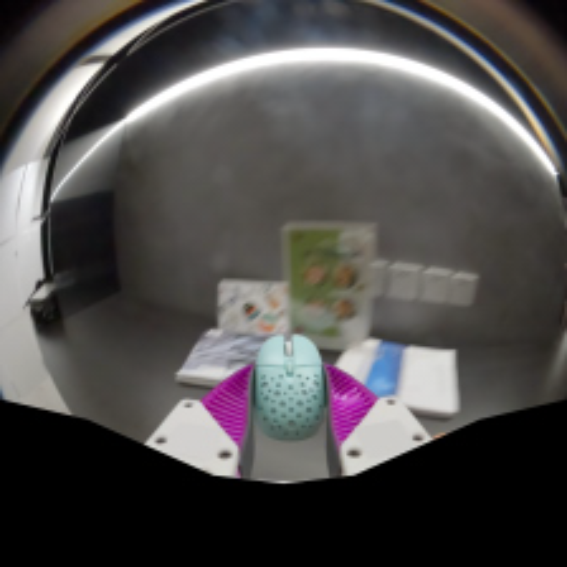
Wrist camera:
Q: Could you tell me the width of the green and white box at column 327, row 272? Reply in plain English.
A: Close to 0.197 m.
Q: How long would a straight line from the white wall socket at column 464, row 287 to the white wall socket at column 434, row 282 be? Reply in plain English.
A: Straight line: 0.113 m.
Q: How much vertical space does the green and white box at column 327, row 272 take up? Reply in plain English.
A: Its top is 0.290 m up.
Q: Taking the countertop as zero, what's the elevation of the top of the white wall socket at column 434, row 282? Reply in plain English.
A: It reaches 0.194 m.
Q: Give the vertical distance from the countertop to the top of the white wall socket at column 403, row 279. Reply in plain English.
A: Its top is 0.200 m up.
